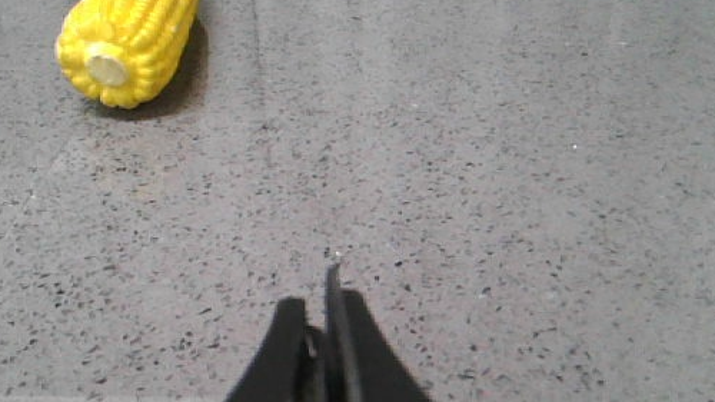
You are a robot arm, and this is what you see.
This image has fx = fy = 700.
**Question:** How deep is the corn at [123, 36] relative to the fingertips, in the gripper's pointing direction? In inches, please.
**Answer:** It's 7.9 in.

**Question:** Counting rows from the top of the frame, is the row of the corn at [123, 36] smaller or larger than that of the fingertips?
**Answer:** The row number is smaller for the corn at [123, 36].

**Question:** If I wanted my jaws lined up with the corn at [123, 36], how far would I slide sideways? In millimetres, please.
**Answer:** Best guess: 83 mm left.

